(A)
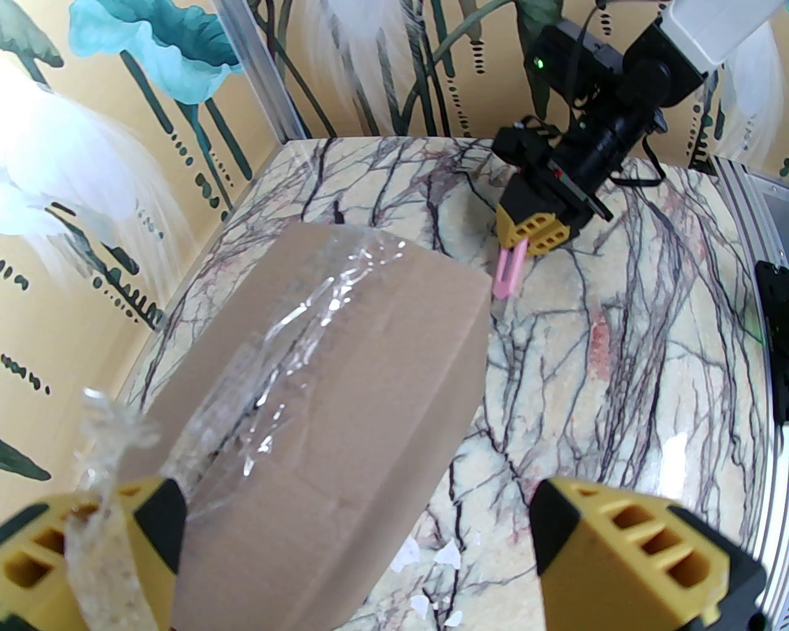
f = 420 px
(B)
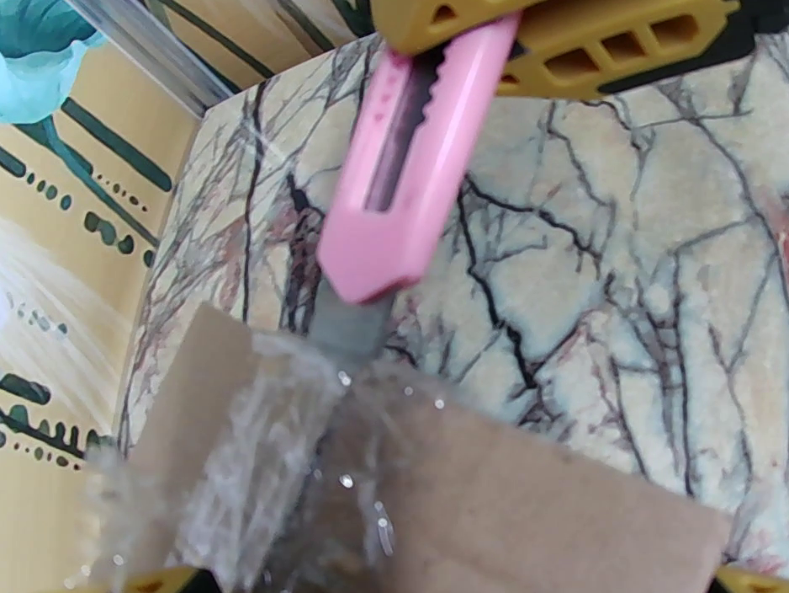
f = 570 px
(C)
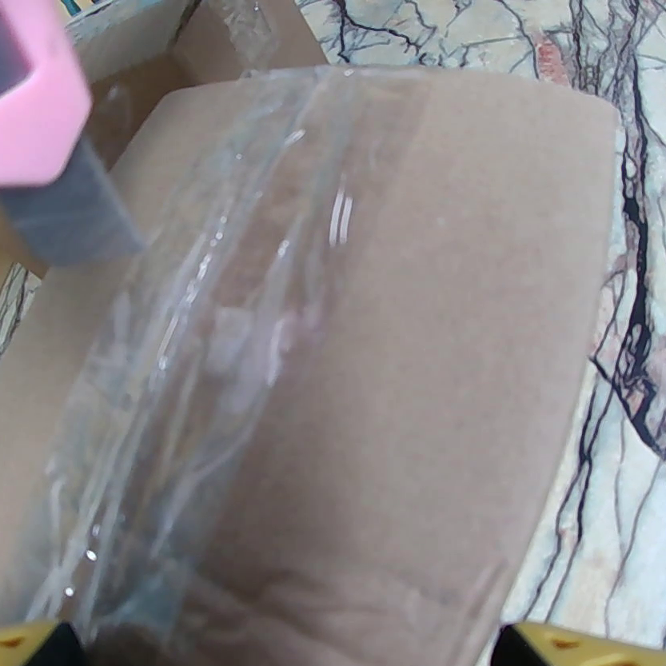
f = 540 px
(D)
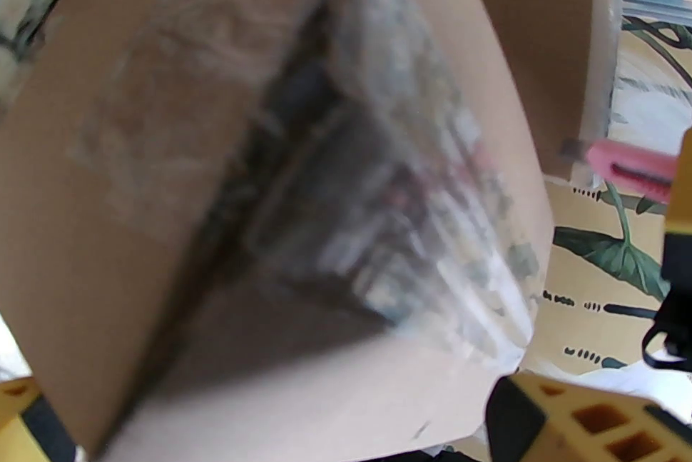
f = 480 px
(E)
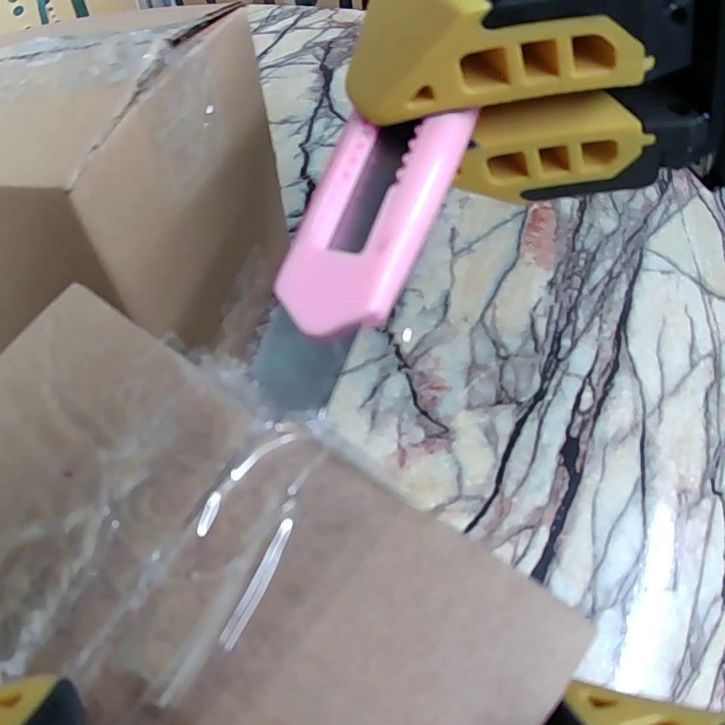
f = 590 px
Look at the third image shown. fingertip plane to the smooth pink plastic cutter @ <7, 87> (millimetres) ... 13
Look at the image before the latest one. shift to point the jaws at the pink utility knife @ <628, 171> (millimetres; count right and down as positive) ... 162, -6
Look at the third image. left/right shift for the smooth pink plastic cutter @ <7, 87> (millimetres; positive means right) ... -35
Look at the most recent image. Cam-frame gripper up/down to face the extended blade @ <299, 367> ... up
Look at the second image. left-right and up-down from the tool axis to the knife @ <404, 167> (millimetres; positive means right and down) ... -2, -64
